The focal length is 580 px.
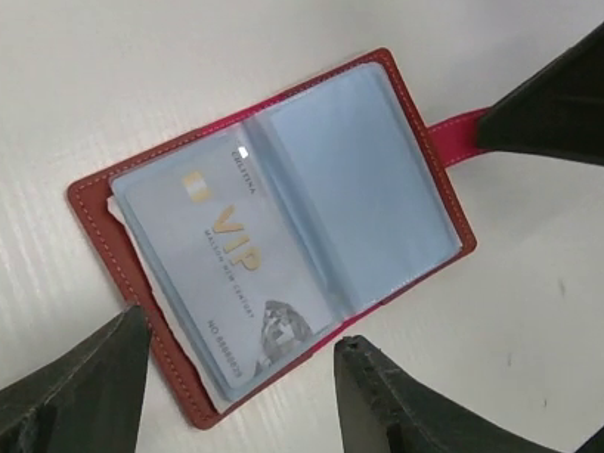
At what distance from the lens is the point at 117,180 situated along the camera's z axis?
0.212 m

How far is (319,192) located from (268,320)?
6.0cm

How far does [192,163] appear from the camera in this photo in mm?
228

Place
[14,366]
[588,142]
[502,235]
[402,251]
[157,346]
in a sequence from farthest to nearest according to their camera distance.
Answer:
[502,235] > [402,251] > [588,142] > [157,346] > [14,366]

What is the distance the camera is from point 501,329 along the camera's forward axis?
1.010 feet

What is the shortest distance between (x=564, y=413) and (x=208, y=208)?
0.238 meters

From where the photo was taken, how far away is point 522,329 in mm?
317

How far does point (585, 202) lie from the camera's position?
1.194 feet

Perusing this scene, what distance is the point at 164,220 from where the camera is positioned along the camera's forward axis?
0.708ft

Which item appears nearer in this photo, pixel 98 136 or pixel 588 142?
pixel 98 136

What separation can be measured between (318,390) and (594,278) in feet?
0.682

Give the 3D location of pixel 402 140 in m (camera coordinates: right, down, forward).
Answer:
(0.046, -0.039, 0.276)

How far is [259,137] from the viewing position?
0.794ft

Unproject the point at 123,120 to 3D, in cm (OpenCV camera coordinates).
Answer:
(-6.8, -4.0, 21.9)

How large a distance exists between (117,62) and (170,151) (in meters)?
0.039

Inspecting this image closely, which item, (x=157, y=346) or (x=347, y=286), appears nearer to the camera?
(x=157, y=346)

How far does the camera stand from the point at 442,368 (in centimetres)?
28.2

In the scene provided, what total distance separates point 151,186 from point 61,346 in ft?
0.220

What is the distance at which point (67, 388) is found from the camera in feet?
0.320

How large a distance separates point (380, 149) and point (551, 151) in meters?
0.071

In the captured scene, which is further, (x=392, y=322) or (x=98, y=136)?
(x=392, y=322)

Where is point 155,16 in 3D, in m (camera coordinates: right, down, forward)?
(-0.058, -0.083, 0.233)

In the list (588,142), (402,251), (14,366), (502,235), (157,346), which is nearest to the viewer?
(14,366)
